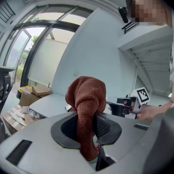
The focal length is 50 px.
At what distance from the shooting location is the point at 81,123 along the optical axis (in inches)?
3.06

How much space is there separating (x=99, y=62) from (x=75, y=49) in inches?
23.29

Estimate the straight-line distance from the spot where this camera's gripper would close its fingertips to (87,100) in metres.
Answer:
0.037

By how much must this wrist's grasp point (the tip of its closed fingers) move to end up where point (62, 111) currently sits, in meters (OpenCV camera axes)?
(-0.265, 0.219, 0.383)

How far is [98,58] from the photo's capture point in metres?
1.049

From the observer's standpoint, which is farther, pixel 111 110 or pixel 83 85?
pixel 111 110

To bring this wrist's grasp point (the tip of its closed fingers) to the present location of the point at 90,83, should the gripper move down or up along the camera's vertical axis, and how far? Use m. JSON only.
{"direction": "up", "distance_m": 0.060}

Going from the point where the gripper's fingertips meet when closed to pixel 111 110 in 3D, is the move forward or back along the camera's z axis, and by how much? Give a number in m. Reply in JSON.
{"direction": "forward", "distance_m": 0.075}

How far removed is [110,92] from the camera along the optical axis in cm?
123.8

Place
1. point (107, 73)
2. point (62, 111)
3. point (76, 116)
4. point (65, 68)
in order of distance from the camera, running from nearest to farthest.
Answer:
1. point (76, 116)
2. point (62, 111)
3. point (65, 68)
4. point (107, 73)

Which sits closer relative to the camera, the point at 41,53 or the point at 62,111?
the point at 62,111

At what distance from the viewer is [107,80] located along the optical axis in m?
1.177

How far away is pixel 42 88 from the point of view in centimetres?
68.5

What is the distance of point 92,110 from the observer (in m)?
0.083

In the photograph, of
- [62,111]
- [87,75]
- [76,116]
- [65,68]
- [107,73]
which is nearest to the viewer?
[76,116]

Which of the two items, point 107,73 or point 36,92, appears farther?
point 107,73

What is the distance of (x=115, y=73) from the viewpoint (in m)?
1.225

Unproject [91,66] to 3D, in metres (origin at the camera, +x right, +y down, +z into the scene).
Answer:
(0.091, -0.437, 1.023)

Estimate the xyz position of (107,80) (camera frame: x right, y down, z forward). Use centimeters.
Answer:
(48.0, -16.4, 117.0)

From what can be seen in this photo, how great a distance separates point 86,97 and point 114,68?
1.426 m

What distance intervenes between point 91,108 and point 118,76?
1493mm

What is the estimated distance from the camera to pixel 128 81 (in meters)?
1.442

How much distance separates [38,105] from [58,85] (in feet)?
1.766

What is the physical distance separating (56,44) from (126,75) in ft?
7.341

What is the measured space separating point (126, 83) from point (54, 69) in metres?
2.129

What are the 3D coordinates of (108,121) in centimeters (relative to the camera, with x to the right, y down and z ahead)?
(3.1, 4.8, 6.2)

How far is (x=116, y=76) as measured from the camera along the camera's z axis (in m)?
1.246
